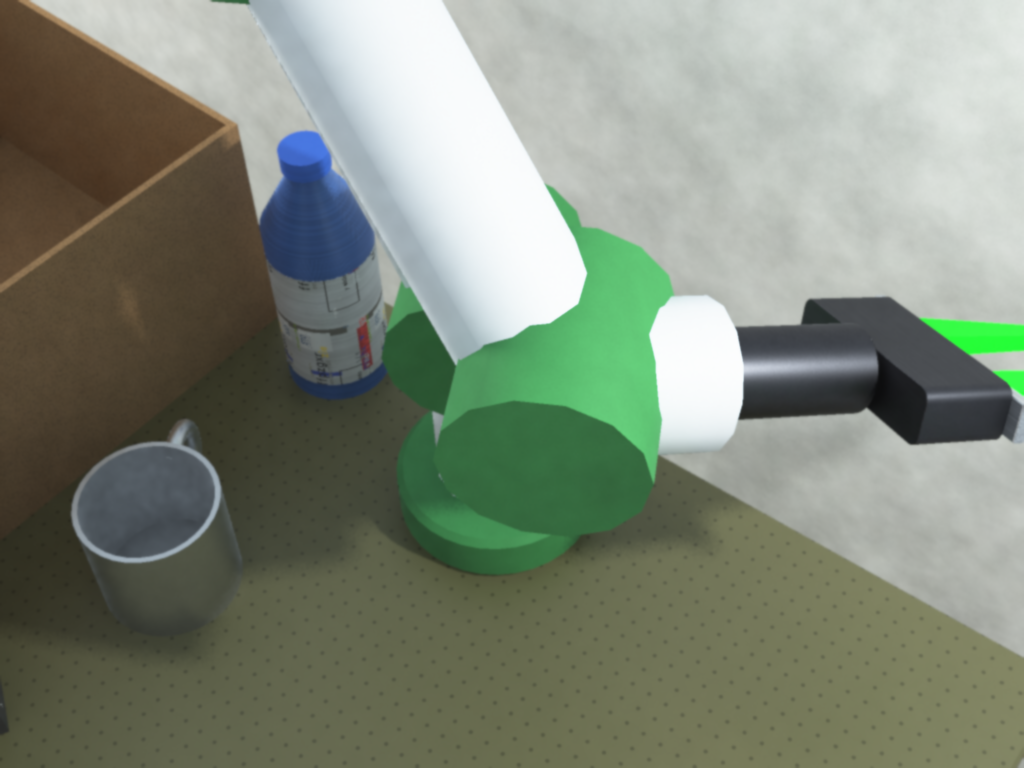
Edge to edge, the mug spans 3.1 in.
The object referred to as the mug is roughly 4.4 in long.
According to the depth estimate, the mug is 37.1 in from the camera.
